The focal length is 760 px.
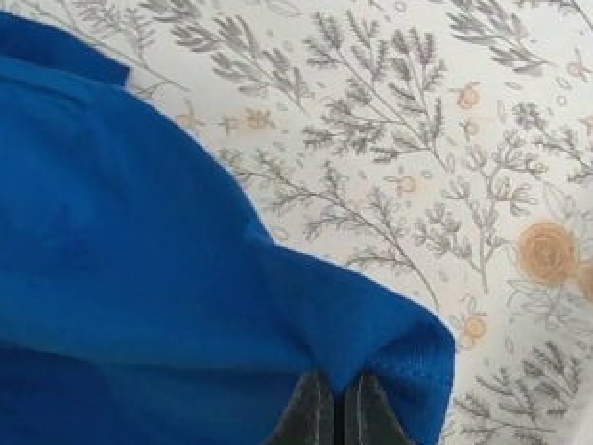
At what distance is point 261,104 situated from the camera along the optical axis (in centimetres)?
44.8

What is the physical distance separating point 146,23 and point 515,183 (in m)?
0.236

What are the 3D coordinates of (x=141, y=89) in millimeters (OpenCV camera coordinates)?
(-87, -74, 440)

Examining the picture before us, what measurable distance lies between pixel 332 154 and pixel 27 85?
18.1 cm

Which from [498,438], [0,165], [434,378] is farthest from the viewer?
[498,438]

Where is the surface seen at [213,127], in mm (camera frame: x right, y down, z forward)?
(-46, -53, 442)

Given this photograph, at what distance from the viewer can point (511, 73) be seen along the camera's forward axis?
1.545ft

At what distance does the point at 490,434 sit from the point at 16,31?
34.1cm

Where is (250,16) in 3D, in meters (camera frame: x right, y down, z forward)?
(-0.026, -0.120, 0.456)

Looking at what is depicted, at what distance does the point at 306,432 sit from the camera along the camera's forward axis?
0.105 meters

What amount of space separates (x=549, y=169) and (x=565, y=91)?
0.053 metres

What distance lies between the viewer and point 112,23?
0.445 meters

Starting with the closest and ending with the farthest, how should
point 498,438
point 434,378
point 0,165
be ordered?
1. point 434,378
2. point 0,165
3. point 498,438

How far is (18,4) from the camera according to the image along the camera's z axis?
440 mm

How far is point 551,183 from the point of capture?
1.516 ft

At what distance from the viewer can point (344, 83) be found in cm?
45.6

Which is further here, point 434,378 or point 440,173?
point 440,173

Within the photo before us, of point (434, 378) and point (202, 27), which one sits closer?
point (434, 378)

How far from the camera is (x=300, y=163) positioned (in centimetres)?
44.4

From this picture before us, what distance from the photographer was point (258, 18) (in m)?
0.456

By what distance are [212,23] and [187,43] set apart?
0.061 feet

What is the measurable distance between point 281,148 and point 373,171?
0.183 feet

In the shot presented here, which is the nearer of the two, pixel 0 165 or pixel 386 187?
pixel 0 165
